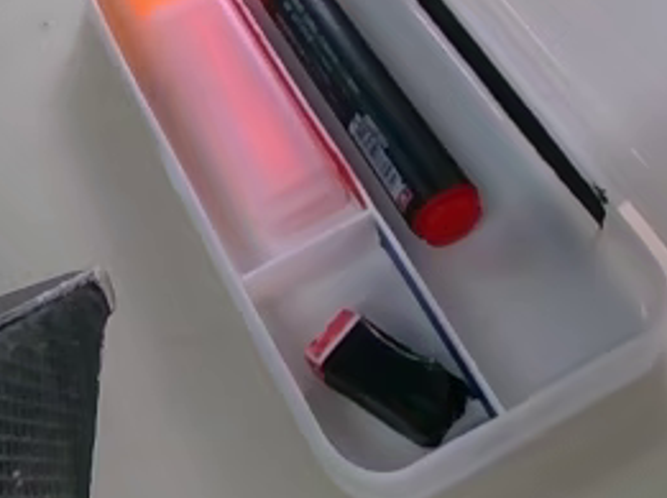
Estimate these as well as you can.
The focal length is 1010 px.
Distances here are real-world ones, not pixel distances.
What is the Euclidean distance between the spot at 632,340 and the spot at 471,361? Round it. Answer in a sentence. A straight line from the spot at 632,340 to the spot at 471,361 would be 4 centimeters long.
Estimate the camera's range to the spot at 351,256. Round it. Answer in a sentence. In camera coordinates, the spot at 351,256 has a depth of 25 centimeters.
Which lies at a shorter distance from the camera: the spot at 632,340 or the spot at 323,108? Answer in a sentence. Checking the spot at 632,340 against the spot at 323,108, the one with less depth is the spot at 632,340.
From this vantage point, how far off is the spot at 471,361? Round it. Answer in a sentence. The camera is separated from the spot at 471,361 by 23 centimeters.
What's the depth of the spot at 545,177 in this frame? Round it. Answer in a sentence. The distance between the lens and the spot at 545,177 is 25 centimeters.
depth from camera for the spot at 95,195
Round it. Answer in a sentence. By my estimate, the spot at 95,195 is 27 centimeters from the camera.
